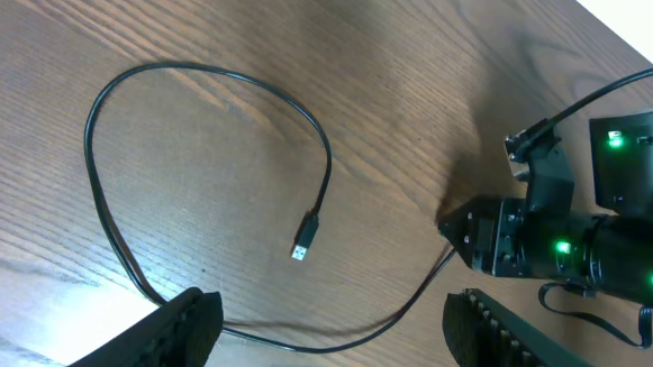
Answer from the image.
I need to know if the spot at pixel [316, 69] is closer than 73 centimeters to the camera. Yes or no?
Yes
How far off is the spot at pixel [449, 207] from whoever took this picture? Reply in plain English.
In camera coordinates, the spot at pixel [449, 207] has a depth of 40.4 centimeters.
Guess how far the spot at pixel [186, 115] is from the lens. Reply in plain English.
The camera sees the spot at pixel [186, 115] at a depth of 32.9 centimeters.
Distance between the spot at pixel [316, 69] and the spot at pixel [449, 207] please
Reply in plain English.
The distance of the spot at pixel [316, 69] from the spot at pixel [449, 207] is about 20.7 centimeters.
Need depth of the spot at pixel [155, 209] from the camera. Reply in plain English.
The depth of the spot at pixel [155, 209] is 31.9 centimeters.
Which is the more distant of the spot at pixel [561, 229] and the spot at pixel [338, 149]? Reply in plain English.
Out of the spot at pixel [561, 229] and the spot at pixel [338, 149], the one further from the camera is the spot at pixel [338, 149].
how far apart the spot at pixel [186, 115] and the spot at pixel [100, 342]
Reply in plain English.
The real-world distance between the spot at pixel [186, 115] and the spot at pixel [100, 342] is approximately 20.5 centimeters.
